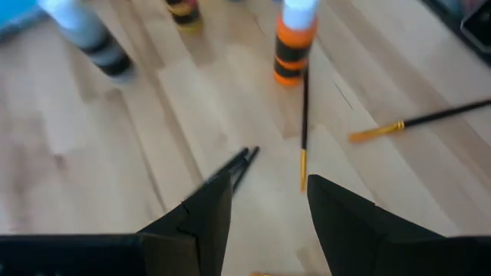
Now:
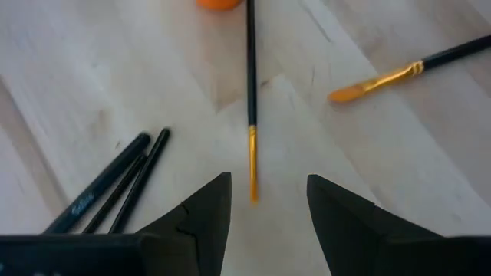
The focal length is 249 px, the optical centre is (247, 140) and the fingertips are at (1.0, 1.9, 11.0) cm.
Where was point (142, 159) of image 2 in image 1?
[243, 161]
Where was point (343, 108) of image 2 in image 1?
[357, 145]
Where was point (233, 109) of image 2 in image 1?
[293, 139]
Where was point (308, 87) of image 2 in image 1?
[336, 132]
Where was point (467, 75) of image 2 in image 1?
[433, 133]
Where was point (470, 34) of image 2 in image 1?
[434, 108]
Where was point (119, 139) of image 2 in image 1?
[231, 149]
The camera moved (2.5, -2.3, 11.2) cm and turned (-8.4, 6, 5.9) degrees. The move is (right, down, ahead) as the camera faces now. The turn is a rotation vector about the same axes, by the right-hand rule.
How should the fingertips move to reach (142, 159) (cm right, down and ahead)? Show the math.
Same point in image 1: (243, 161)
Lens distortion: small
With the camera's turn undone = (243, 161) rotated by (8.4, -6, -5.9) degrees = (217, 126)
Disparity in x = 217 - 142 = 75 px
Pixels from centre = 217 - 247 = -30 px
Depth = (focal length × move right - pixels from centre × move ahead) / disparity = (249 × 2.5 - (-30) × 11.2) / 75 = (622.5 - (-336)) / 75 = 958.5 / 75 = 12.8 cm
Right of the camera = (x - centre x) × depth / focal length = (142 - 247) × 12.8 / 249 = -5.4 cm
Down from the camera = (y - centre y) × depth / focal length = (159 - 140) × 12.8 / 249 = 1.0 cm
From the fingertips = (right, down, depth) - fingertips = (-5.4, 1.0, 12.8) - (1.0, 1.9, 11.0) = (-6.4, -0.9, 1.8) cm
Between the fingers? no
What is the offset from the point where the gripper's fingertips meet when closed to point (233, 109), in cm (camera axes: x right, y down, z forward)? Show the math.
Same point in image 1: (293, 139)
Lens distortion: small
With the camera's turn undone = (293, 139) rotated by (8.4, -6, -5.9) degrees = (265, 99)
Disparity in x = 265 - 233 = 32 px
Pixels from centre = 265 - 247 = 18 px
Depth = (focal length × move right - pixels from centre × move ahead) / disparity = (249 × 2.5 - 18 × 11.2) / 32 = (622.5 - 201.6) / 32 = 420.9 / 32 = 13.2 cm
Right of the camera = (x - centre x) × depth / focal length = (233 - 247) × 13.2 / 249 = -0.7 cm
Down from the camera = (y - centre y) × depth / focal length = (109 - 140) × 13.2 / 249 = -1.6 cm
From the fingertips = (right, down, depth) - fingertips = (-0.7, -1.6, 13.2) - (1.0, 1.9, 11.0) = (-1.7, -3.5, 2.2) cm
Between the fingers? no
